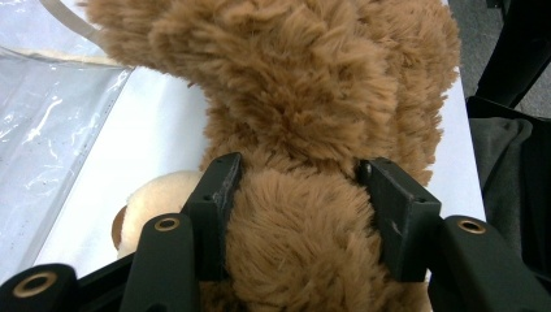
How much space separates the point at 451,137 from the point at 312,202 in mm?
167

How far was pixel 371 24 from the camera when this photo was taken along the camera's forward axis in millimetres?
111

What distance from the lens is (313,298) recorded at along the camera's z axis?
7.5 centimetres

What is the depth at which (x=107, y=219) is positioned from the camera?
204 millimetres

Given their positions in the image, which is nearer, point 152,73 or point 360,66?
point 360,66

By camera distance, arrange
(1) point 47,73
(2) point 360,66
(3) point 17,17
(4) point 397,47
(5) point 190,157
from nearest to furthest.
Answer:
(2) point 360,66, (4) point 397,47, (5) point 190,157, (1) point 47,73, (3) point 17,17

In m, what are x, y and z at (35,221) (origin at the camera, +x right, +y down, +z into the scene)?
(-0.179, 0.049, 0.208)

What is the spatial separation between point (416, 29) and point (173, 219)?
0.13 metres

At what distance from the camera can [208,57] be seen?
8.9 centimetres

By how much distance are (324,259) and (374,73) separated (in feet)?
0.20

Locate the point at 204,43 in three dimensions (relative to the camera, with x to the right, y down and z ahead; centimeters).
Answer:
(-2.2, -3.5, 8.7)

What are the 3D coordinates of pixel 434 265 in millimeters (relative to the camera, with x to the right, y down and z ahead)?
(40, 28, 70)

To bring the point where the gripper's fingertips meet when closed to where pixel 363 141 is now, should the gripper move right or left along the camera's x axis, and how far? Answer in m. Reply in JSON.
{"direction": "right", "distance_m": 0.021}

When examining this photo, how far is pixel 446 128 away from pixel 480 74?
0.98 m

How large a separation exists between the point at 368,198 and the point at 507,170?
11.25 inches

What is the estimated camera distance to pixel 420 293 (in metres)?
0.08

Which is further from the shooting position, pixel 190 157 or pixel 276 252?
pixel 190 157

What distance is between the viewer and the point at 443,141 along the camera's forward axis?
0.20m

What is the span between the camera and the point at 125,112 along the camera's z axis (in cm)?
24.0

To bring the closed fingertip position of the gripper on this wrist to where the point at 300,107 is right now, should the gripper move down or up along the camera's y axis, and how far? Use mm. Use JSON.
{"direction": "up", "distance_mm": 24}

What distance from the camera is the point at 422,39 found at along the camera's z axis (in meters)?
0.13

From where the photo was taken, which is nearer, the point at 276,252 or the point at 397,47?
the point at 276,252

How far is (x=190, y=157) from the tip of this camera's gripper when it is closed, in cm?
12.8

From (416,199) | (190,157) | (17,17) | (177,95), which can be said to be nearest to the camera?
(416,199)

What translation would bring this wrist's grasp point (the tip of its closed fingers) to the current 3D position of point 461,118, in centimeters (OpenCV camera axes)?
(12.9, -3.5, 9.5)

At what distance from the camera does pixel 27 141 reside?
0.24 m
